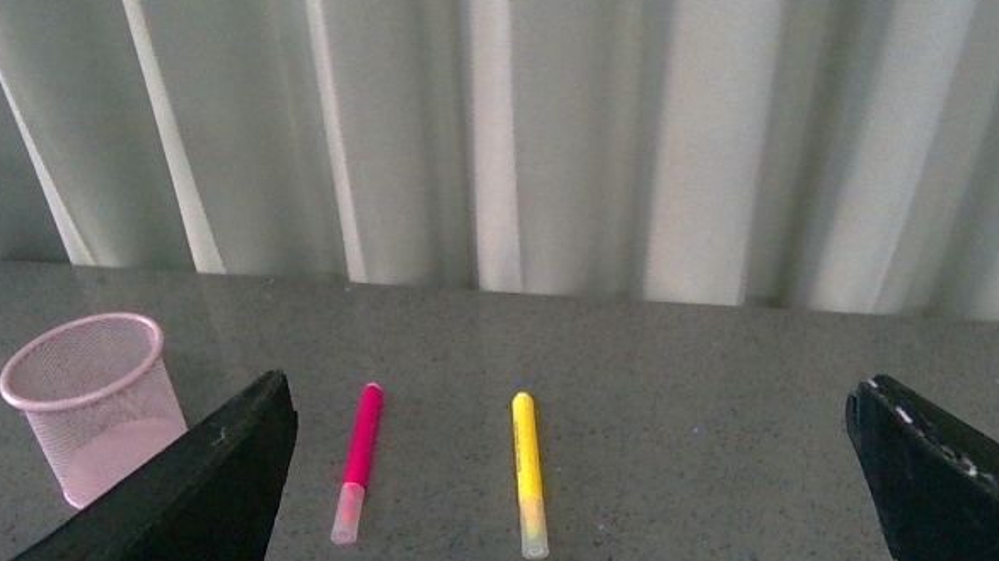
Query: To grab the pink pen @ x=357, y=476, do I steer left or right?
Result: left
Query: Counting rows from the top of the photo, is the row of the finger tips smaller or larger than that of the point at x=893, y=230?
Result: larger
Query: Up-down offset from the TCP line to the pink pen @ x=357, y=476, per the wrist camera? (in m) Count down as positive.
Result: 0.288
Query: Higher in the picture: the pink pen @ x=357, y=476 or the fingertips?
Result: the fingertips
